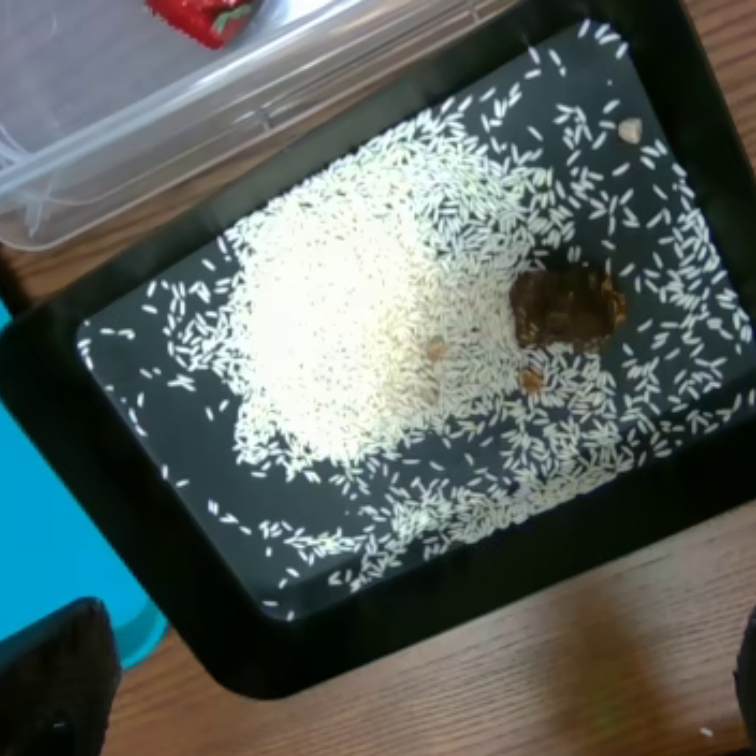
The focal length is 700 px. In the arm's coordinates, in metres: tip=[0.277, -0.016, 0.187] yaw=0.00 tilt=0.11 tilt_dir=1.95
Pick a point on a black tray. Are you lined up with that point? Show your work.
Black tray: at (752, 439)
Going straight down, the gripper lands at: (446, 316)
Error right in the picture ≈ 0.125 m
Error up in the picture ≈ -0.047 m
Picture right, in the arm's axes = (cos(yaw), sin(yaw)) = (cos(0.00), sin(0.00)) = (1.000, 0.000)
Picture up, in the arm's axes = (-sin(yaw), cos(yaw)) = (0.000, 1.000)
Move = error right × picture right + error up × picture up = 0.125 × (1.000, 0.000) + (-0.047) × (0.000, 1.000) = (0.125, -0.047) m
New position = tip + move = (0.277, -0.016) + (0.125, -0.047) = (0.402, -0.063) m
Length of the move = √(0.125² + (-0.047)²) = 0.134 m
Lined up (within 0.02 m)? 0.134 ≥ 0.02, so no
